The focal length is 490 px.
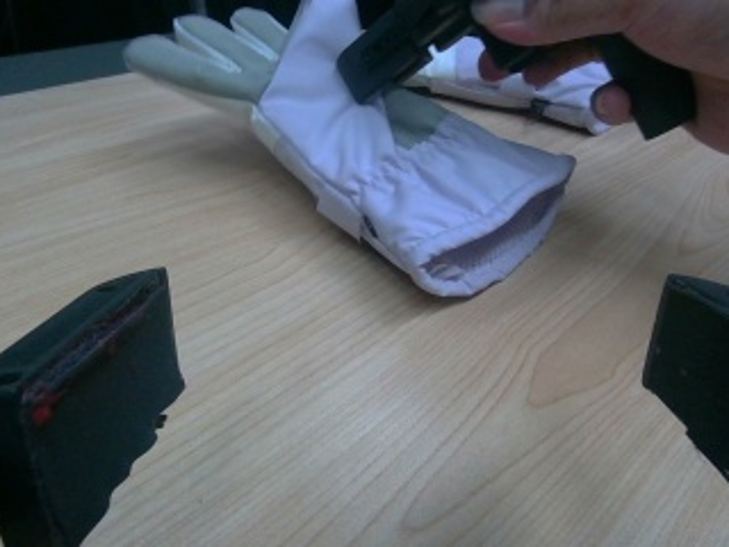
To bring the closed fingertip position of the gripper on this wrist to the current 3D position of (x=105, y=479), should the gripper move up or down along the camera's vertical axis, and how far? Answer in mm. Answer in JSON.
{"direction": "down", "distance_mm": 23}

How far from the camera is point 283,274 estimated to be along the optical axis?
0.214m

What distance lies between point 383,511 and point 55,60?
5.261 feet

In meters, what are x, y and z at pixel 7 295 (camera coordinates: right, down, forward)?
(-0.147, 0.009, 0.200)

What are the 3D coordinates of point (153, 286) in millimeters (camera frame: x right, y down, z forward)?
(-36, 2, 84)

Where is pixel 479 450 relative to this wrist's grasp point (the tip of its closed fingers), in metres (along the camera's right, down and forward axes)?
(0.024, 0.046, 0.033)

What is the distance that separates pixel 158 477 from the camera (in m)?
0.137

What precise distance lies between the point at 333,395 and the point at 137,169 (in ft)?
0.699

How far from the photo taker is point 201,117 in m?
0.372

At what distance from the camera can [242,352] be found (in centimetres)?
17.7

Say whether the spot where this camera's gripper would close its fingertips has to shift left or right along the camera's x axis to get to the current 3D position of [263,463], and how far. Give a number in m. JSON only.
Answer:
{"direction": "left", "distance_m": 0.039}

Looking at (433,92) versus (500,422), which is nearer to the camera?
(500,422)

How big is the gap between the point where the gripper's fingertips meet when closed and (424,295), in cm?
9.4

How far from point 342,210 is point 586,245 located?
118mm

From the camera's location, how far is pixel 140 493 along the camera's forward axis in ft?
0.438

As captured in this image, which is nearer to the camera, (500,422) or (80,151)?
(500,422)

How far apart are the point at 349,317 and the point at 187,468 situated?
0.079 meters

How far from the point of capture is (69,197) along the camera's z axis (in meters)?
0.269

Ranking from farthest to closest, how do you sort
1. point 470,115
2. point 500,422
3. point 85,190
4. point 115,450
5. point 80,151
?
point 470,115 → point 80,151 → point 85,190 → point 500,422 → point 115,450

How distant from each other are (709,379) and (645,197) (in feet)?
0.758

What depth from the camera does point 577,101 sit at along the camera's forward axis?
0.337 m

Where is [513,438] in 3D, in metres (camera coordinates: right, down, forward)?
(0.045, 0.050, 0.149)

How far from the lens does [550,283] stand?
21.2 cm

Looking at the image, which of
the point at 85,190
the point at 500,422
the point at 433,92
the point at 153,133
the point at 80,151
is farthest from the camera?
the point at 433,92

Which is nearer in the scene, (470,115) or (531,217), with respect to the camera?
(531,217)

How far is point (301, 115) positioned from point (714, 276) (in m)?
0.200

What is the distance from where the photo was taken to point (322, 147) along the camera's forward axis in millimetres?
227
